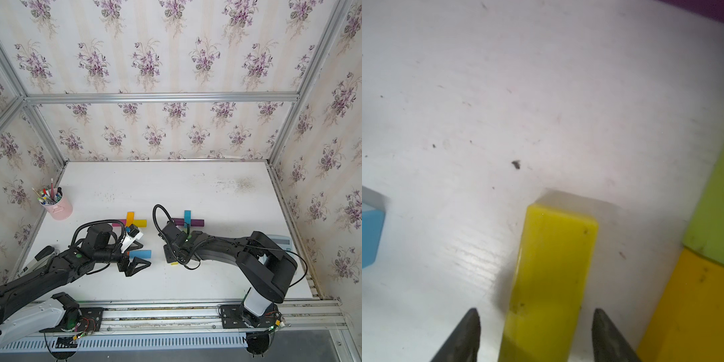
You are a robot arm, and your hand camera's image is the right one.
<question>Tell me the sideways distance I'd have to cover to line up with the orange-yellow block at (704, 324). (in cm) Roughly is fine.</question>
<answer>Best guess: 6 cm to the right.</answer>
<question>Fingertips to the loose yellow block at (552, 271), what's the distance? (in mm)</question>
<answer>22 mm from the fingertips.</answer>
